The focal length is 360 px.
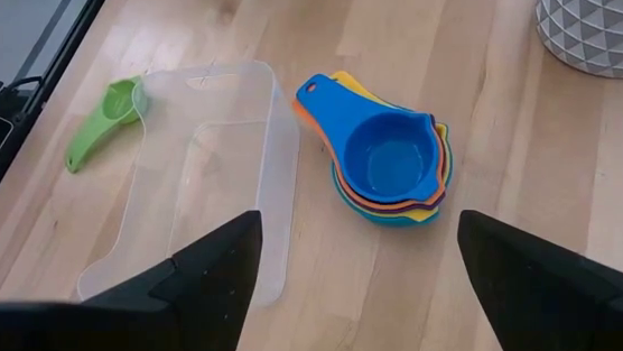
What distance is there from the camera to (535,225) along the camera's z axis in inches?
10.29

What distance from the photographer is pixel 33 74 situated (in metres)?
0.52

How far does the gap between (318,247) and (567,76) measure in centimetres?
25.3

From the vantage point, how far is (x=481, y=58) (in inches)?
12.64

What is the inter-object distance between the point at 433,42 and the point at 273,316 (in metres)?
0.29

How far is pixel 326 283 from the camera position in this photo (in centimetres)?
29.3

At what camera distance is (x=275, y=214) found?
329 mm

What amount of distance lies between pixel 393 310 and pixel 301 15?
1.048 ft

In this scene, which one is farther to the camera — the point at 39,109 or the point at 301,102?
the point at 39,109

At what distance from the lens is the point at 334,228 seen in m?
0.31

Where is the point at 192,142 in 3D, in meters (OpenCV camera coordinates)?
(-0.126, -0.035, 0.389)

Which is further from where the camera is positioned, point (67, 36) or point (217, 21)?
point (67, 36)

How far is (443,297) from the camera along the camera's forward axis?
0.26 m

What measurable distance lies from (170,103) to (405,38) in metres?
0.27

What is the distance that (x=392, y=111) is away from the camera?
0.25 m

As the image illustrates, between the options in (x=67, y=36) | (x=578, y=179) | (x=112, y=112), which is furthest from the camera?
(x=67, y=36)

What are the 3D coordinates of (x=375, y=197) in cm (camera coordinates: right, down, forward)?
(4.4, 1.5, 24.3)

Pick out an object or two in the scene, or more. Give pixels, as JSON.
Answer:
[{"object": "clear basket", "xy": [203, 174]}]
